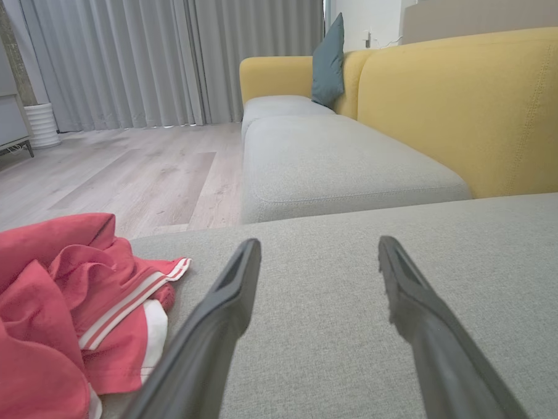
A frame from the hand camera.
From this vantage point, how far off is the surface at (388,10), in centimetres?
183.1 cm.
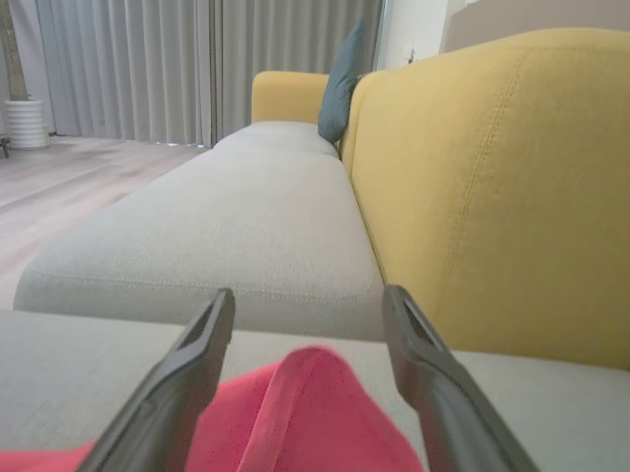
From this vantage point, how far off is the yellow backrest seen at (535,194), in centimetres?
38.7 cm.
